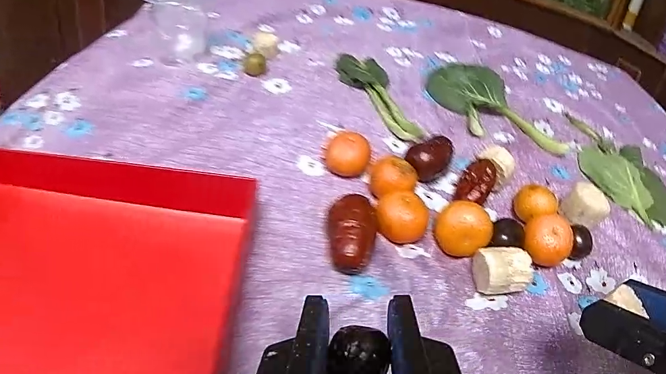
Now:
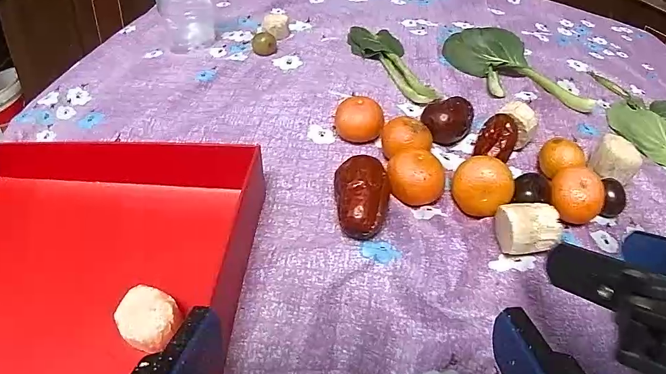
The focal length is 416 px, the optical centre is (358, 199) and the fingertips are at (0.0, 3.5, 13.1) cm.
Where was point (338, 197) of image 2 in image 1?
[330, 233]
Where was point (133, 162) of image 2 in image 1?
[131, 183]
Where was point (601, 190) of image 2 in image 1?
[570, 236]
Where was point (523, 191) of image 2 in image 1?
[499, 235]
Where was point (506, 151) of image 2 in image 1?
[485, 194]
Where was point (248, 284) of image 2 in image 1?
[244, 313]
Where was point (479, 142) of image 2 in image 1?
[460, 184]
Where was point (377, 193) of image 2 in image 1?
[367, 232]
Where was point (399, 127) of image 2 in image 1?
[388, 167]
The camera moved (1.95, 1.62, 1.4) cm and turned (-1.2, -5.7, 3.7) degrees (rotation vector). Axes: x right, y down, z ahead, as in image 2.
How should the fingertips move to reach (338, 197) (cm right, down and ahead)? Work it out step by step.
Same point in image 1: (330, 233)
Lens distortion: small
Without the rotation = (330, 233) rotated by (1.2, 5.7, -3.7) degrees = (373, 225)
Parallax in x = 373 - 338 = 35 px
Pixels from centre = 373 - 358 = 15 px
Depth = (focal length * move right - pixels from centre * move ahead) / parallax = (416 * 1.95 - 15 * 1.4) / 35 = (811.2 - 21) / 35 = 790.2 / 35 = 22.6 cm
Right of the camera = (x - centre x) * depth / focal length = (338 - 358) * 22.6 / 416 = -1.1 cm
Down from the camera = (y - centre y) * depth / focal length = (197 - 199) * 22.6 / 416 = -0.1 cm
Offset = (right, down, depth) - fingertips = (-1.1, -0.1, 22.6) - (0.0, 3.5, 13.1) = (-1.1, -3.6, 9.5) cm
Is that point where the fingertips would close? no
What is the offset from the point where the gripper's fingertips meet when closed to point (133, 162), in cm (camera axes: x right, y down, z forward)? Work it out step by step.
Same point in image 1: (131, 183)
Lens distortion: large, but it has little effect on this depth
Without the rotation = (131, 183) rotated by (1.2, 5.7, -3.7) degrees = (181, 188)
Parallax in x = 181 - 133 = 48 px
Pixels from centre = 181 - 358 = -177 px
Depth = (focal length * move right - pixels from centre * move ahead) / parallax = (416 * 1.95 - (-177) * 1.4) / 48 = (811.2 - (-247.8)) / 48 = 1059 / 48 = 22.1 cm
Right of the camera ≈ -13.4 cm
Down from the camera ≈ -2.2 cm
Offset = (right, down, depth) - fingertips = (-13.4, -2.2, 22.1) - (0.0, 3.5, 13.1) = (-13.4, -5.7, 9.0) cm
Is that point where the fingertips would close? no
